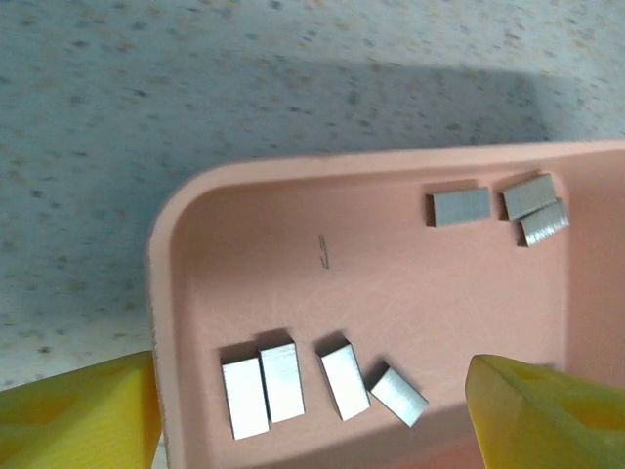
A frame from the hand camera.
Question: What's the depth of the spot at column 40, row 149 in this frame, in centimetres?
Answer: 10.5 cm

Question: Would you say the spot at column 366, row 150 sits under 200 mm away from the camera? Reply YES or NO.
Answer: YES

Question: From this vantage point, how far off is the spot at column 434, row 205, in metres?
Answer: 0.144 m

